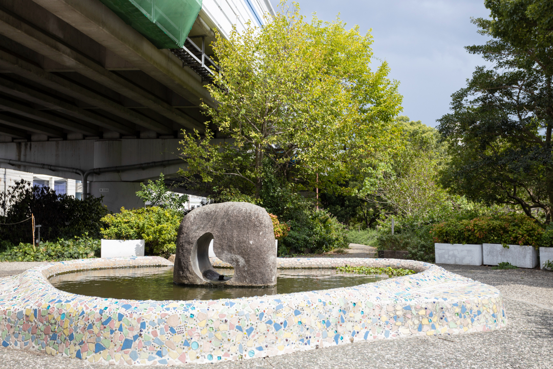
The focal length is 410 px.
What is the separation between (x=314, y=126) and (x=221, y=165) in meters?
4.01

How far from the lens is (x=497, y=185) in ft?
46.4

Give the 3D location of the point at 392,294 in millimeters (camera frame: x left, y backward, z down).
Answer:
(-1498, -5258, 1425)

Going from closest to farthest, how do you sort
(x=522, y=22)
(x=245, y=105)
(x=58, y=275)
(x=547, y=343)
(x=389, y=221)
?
(x=547, y=343) → (x=58, y=275) → (x=522, y=22) → (x=245, y=105) → (x=389, y=221)

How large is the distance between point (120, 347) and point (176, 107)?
19287 mm

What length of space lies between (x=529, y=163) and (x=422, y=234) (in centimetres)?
390

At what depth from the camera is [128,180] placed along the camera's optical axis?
96.4 ft

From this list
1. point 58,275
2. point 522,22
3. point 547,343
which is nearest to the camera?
point 547,343

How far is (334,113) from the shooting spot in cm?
1634

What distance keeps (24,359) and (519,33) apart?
13.9 m

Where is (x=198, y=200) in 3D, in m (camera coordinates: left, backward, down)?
(14.86, -78.00, 3.09)

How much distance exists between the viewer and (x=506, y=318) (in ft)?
18.6

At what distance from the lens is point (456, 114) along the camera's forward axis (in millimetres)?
14094

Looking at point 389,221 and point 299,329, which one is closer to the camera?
point 299,329

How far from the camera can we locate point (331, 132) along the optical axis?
51.9 feet

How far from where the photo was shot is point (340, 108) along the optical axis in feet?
56.0

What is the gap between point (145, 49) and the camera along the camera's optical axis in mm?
13953

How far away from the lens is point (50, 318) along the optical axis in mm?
4254

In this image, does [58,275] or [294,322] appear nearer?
[294,322]

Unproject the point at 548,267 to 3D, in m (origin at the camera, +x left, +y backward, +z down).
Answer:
(-7.00, -10.49, 2.13)

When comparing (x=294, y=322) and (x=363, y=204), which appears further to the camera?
(x=363, y=204)

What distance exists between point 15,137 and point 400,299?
33.4 m

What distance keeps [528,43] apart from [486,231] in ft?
18.9
